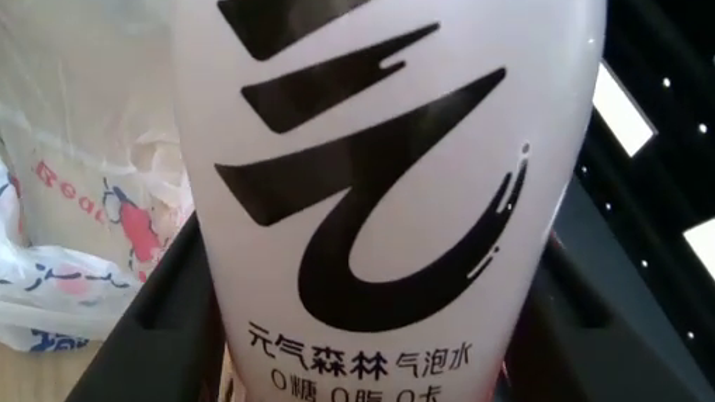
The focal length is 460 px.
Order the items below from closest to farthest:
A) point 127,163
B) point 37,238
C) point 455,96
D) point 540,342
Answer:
point 455,96, point 540,342, point 37,238, point 127,163

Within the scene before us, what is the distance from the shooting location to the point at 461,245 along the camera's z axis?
0.07 metres

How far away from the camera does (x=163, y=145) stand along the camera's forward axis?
0.39 meters

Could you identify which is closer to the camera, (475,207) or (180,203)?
(475,207)

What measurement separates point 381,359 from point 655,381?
0.04 metres

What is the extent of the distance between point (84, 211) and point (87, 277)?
0.385 ft

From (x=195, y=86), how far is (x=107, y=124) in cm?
34.1

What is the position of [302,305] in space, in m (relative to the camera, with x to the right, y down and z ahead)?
(-0.009, 0.016, 0.071)

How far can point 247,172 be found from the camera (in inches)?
2.45

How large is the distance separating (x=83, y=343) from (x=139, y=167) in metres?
0.18

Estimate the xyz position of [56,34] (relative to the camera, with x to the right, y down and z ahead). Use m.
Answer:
(-0.212, -0.117, 0.310)

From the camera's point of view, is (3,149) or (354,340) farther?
(3,149)

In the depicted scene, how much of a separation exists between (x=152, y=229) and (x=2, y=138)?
4.92 inches

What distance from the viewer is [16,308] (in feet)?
0.55

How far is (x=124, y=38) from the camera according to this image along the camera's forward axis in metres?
0.33

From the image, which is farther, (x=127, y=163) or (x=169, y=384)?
(x=127, y=163)

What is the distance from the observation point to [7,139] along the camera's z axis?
0.24 m

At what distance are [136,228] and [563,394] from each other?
0.32 meters

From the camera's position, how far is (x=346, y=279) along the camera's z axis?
0.221 ft

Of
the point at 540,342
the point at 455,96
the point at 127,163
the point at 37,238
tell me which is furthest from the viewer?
the point at 127,163

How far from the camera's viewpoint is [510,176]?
62 mm

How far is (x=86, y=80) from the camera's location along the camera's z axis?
0.34 meters

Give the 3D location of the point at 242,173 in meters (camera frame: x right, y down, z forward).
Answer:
(-0.016, -0.004, 0.063)
